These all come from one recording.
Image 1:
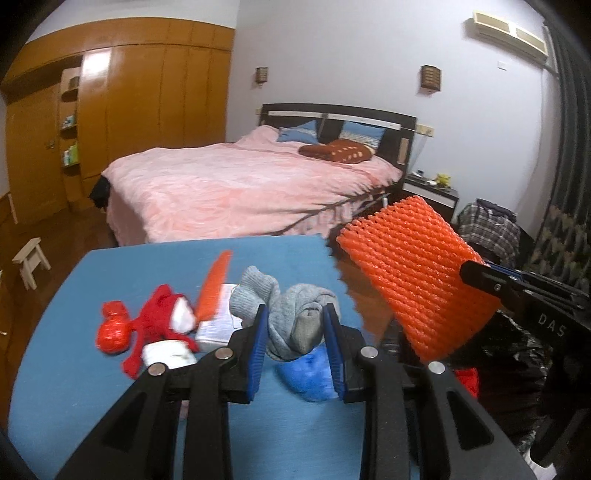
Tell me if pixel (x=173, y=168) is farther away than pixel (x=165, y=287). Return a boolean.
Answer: true
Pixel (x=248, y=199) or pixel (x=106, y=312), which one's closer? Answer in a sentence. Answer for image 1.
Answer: Pixel (x=106, y=312) is closer to the camera.
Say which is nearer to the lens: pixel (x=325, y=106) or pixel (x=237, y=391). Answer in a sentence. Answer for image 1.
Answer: Pixel (x=237, y=391) is nearer.
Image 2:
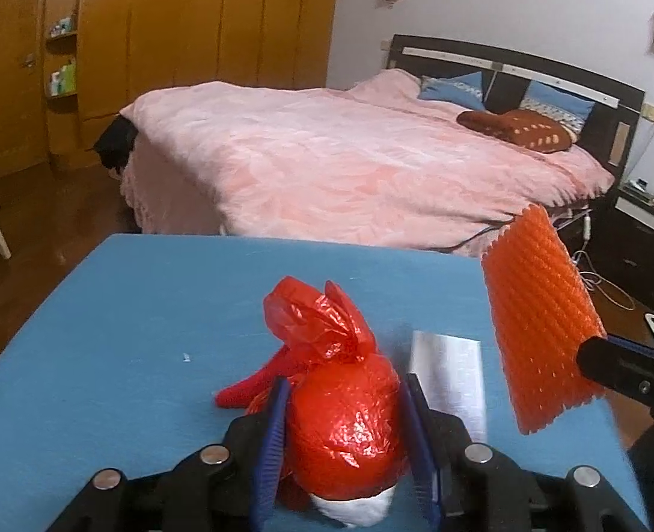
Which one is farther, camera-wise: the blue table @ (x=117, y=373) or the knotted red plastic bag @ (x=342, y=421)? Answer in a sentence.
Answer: The blue table, it's more distant.
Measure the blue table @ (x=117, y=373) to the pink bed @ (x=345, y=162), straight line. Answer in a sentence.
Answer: It comes to 528 mm.
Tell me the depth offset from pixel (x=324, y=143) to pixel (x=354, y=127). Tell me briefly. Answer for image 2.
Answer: Looks like 369 mm.
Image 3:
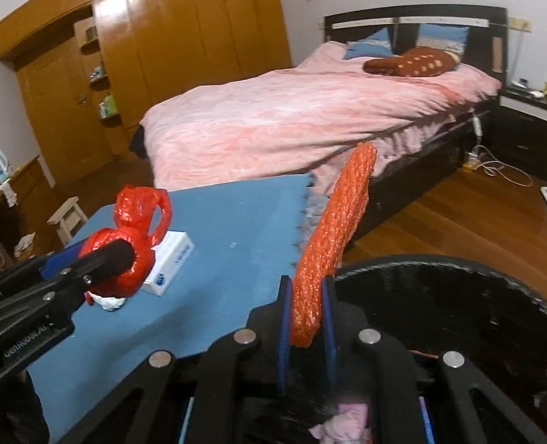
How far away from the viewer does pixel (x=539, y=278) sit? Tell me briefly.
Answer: 616 mm.
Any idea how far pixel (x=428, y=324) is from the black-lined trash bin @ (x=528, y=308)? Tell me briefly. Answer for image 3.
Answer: Looks like 126 mm.
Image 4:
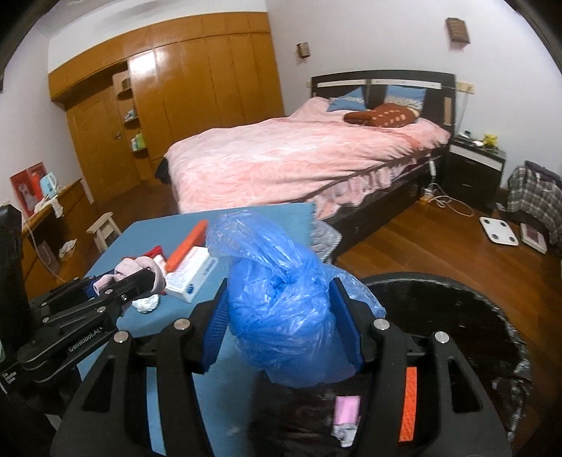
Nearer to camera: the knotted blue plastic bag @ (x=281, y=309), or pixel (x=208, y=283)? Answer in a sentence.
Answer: The knotted blue plastic bag @ (x=281, y=309) is in front.
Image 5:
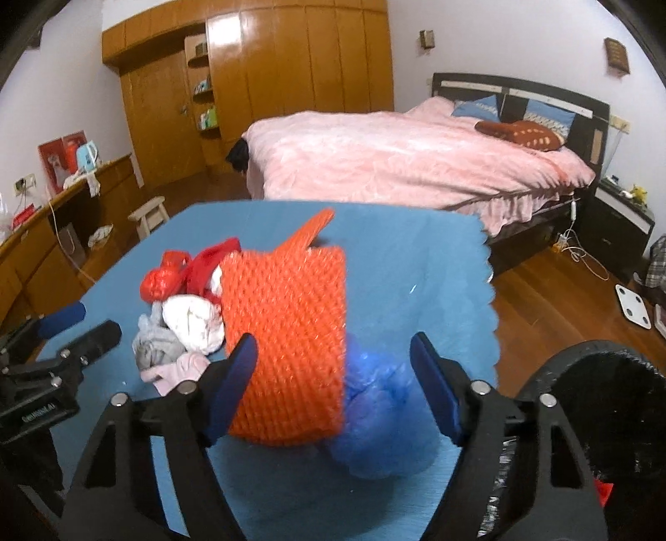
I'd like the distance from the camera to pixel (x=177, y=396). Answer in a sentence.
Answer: It's about 64 mm away.
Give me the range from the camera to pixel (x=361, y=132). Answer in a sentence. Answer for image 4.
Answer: I'd estimate 1071 mm.
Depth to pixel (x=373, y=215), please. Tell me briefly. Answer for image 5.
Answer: 376 mm.
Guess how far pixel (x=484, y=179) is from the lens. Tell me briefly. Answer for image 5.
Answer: 644 mm from the camera.
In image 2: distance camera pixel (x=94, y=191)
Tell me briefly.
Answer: Somewhere near 1927 mm.
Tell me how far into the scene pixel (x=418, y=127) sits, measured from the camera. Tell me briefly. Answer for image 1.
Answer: Somewhere near 1601 mm.
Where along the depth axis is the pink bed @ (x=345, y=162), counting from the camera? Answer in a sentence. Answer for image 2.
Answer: It's 656 mm away.
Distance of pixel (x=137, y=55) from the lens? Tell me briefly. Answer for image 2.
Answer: 2152 mm, roughly.
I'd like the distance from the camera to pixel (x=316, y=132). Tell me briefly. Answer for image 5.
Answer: Roughly 810 mm.
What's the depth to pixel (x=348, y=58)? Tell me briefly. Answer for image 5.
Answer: Roughly 2284 mm.
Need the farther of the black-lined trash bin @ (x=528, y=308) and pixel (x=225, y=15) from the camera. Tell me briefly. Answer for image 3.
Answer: Pixel (x=225, y=15).
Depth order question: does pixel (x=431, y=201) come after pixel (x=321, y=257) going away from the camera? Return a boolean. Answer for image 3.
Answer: true
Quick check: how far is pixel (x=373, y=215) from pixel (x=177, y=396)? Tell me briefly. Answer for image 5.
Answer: Roughly 354 mm in a straight line.
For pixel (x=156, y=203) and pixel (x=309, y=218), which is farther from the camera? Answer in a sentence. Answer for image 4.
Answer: Pixel (x=156, y=203) lies farther out.
